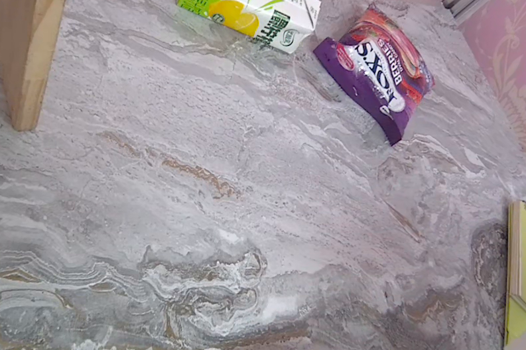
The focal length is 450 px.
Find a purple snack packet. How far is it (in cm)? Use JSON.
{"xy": [373, 61], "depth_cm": 48.5}
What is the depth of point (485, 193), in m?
0.558
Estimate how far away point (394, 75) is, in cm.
50.8
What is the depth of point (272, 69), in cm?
46.2
